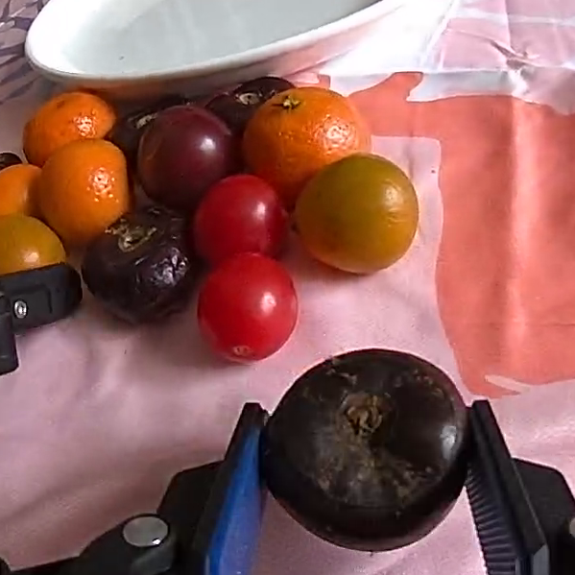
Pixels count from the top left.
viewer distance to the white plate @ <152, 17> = 32.7 cm
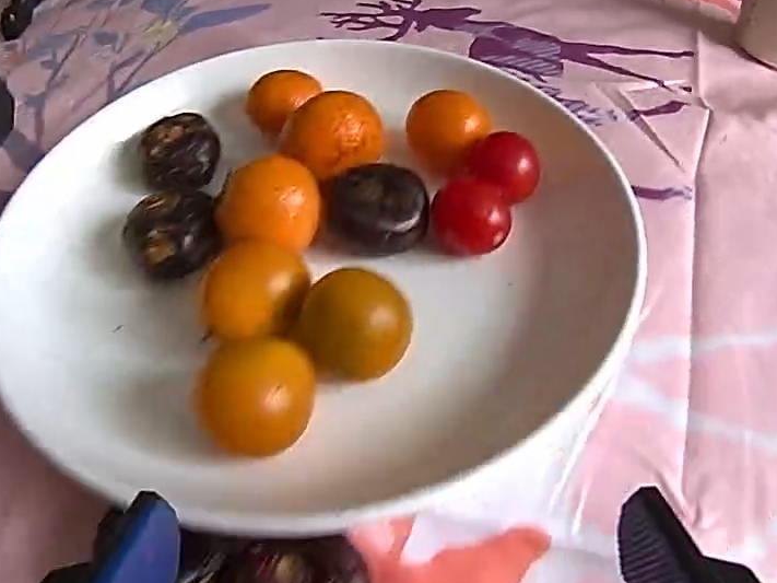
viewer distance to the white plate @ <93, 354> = 23.2 cm
